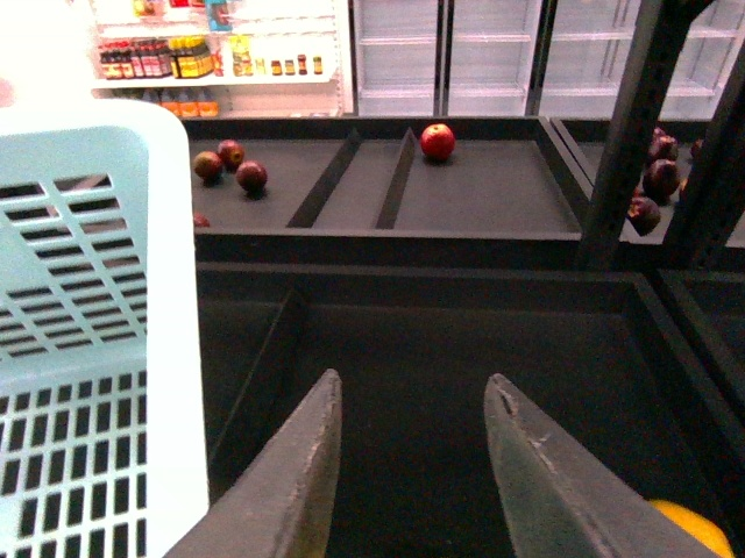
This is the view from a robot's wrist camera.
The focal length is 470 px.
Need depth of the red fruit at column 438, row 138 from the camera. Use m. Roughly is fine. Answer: about 1.3 m
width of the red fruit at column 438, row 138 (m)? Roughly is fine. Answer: about 0.1 m
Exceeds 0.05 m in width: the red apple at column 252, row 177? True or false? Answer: true
